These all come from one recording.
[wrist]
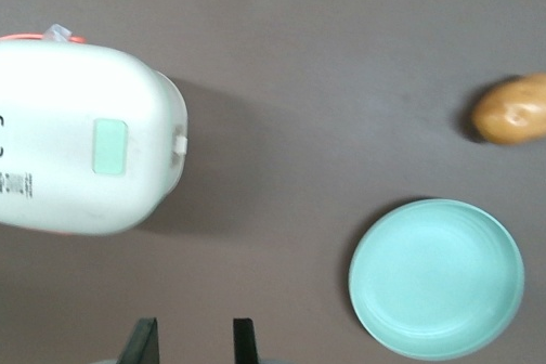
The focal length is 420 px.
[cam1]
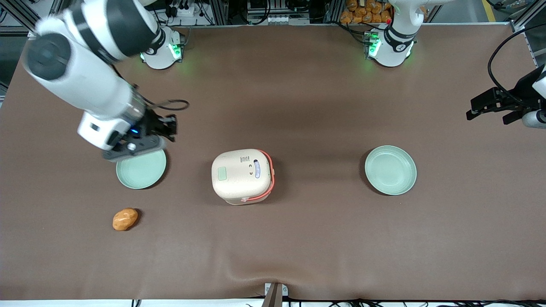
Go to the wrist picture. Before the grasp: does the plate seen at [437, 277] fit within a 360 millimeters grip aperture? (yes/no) yes
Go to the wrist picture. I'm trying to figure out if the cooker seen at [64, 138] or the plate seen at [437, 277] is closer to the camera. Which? the cooker
